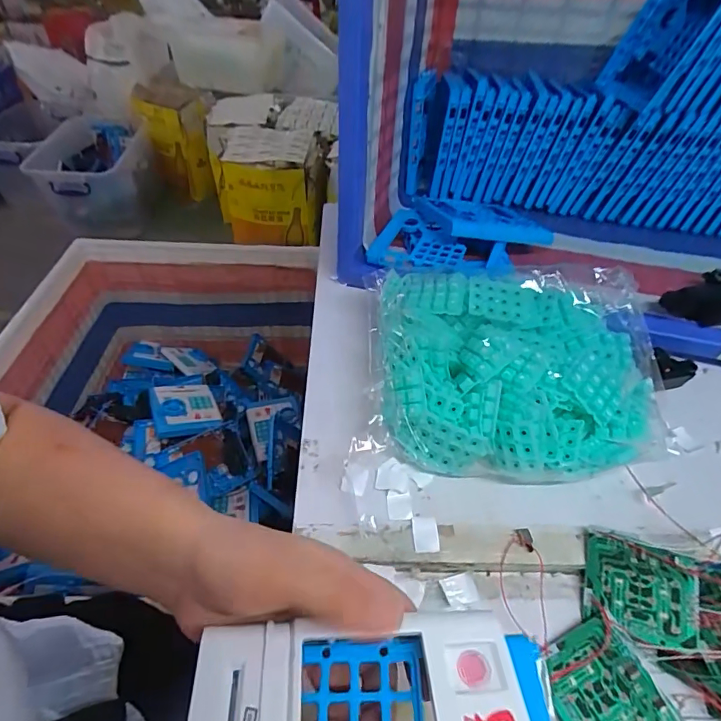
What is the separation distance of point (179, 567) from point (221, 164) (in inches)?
59.09

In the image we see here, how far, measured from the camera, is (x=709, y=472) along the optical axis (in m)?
0.435

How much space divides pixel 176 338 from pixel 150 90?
1145mm

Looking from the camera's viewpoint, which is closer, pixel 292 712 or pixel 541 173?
pixel 292 712

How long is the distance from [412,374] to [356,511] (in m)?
0.128

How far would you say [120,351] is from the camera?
4.017 ft

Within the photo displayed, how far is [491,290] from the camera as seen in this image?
1.533 feet

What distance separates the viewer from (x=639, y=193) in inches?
26.92

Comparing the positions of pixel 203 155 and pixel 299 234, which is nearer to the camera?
pixel 299 234

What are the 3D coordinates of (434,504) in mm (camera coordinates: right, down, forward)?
(64, 125, 391)

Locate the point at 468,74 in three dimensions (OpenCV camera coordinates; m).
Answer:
(0.186, -0.495, 0.780)

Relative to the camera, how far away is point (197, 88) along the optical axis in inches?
76.14

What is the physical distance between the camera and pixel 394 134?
624mm

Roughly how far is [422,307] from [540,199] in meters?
0.405

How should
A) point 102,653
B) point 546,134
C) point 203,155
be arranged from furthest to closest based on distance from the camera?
point 203,155
point 546,134
point 102,653

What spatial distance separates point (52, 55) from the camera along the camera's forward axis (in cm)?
203.7

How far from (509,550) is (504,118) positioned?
0.606m

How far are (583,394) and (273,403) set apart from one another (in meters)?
0.827

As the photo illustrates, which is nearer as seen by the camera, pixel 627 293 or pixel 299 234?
pixel 627 293

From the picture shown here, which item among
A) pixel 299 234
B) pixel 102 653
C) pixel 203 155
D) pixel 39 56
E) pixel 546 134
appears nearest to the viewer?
pixel 102 653

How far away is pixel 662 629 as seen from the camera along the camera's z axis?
0.323 meters

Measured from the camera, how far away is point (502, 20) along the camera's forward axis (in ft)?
2.314

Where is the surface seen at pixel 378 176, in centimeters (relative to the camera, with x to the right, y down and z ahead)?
(2.4, -24.2, 59.2)
